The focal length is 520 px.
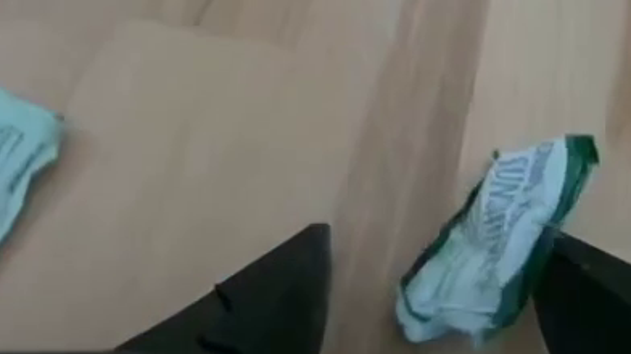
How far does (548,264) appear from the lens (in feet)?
0.297

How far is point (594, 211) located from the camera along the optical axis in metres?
0.109

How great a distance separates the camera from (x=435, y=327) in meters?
0.095

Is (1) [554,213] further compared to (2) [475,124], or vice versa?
(2) [475,124]

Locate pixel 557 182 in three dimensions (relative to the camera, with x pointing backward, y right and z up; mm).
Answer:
(-85, 42, -1)

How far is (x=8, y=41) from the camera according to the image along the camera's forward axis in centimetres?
13.3

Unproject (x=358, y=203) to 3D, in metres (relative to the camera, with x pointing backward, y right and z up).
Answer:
(-0.113, 0.010, -0.006)

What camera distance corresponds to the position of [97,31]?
131mm

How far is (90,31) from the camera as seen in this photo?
13.1cm

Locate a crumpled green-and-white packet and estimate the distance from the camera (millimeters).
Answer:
(494, 243), 90 millimeters

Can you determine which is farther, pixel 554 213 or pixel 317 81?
pixel 317 81

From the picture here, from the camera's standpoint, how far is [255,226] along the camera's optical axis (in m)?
0.113

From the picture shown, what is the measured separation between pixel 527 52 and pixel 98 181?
104 millimetres

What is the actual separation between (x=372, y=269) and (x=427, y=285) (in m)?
0.016

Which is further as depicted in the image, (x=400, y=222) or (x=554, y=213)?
(x=400, y=222)

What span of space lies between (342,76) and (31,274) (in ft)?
0.254

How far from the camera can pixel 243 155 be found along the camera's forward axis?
11.8 centimetres

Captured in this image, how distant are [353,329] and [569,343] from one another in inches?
1.59
